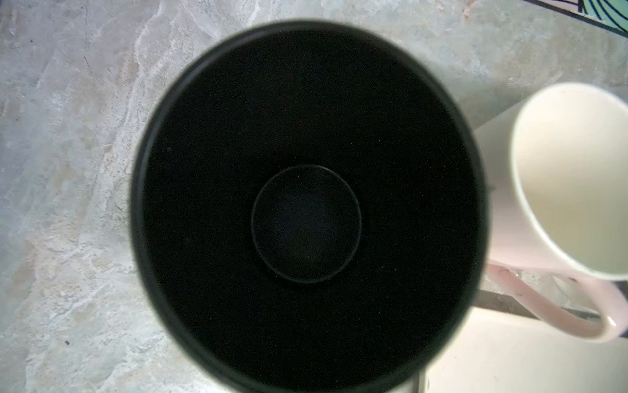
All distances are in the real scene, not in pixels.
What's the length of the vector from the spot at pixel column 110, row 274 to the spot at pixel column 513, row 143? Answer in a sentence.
The real-world distance between the spot at pixel column 110, row 274 and the spot at pixel column 513, row 143 is approximately 24.8 centimeters.
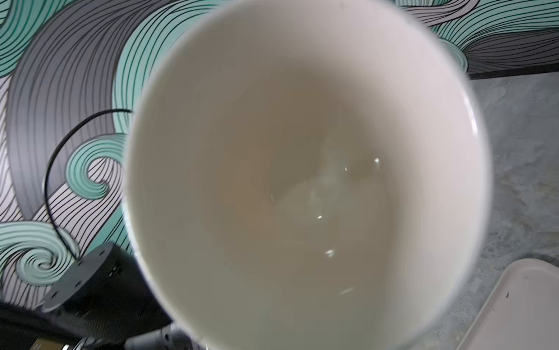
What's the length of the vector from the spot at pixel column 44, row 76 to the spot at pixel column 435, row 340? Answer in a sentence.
The real-world distance between the spot at pixel column 44, row 76 and the spot at pixel column 435, row 340 is approximately 81.9 centimeters.
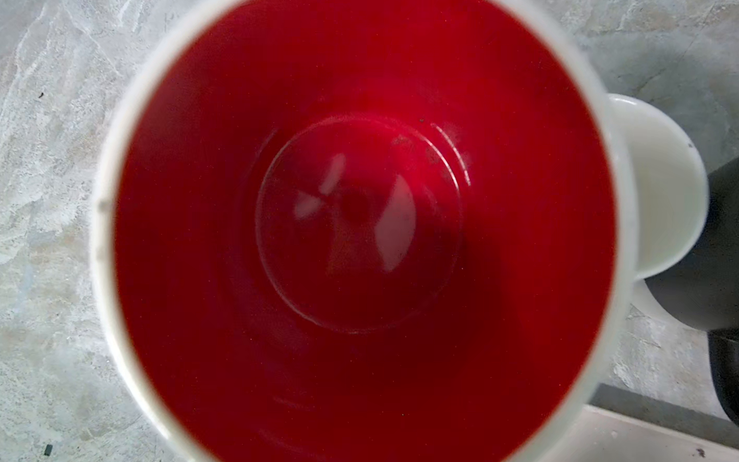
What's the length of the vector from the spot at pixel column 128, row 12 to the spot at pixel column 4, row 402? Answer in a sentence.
The real-world distance between the spot at pixel column 128, row 12 and the spot at pixel column 4, row 402 is approximately 30.7 centimeters.
